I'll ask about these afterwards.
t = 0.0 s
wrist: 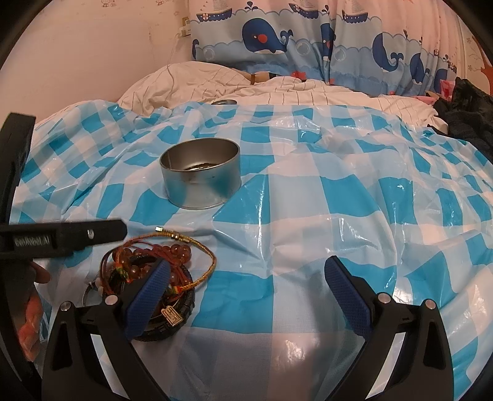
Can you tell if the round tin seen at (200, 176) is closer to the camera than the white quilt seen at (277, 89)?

Yes

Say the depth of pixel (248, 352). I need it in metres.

0.089 metres

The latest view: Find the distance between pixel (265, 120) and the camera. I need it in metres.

0.461 metres

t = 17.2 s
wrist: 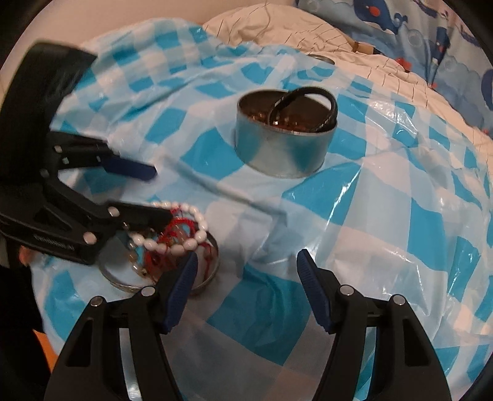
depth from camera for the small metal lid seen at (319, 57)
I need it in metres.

0.449 metres

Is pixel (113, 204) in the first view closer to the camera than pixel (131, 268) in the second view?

No

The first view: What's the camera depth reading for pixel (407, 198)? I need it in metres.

0.157 metres

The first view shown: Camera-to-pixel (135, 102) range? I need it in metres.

0.573 metres

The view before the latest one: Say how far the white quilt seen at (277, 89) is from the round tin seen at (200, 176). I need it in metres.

0.718 metres

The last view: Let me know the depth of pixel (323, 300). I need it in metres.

0.072 metres

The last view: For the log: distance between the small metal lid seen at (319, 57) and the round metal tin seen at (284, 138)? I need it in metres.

0.580 metres

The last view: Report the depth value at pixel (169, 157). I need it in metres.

0.186 metres

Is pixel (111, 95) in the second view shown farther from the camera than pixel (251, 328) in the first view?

Yes

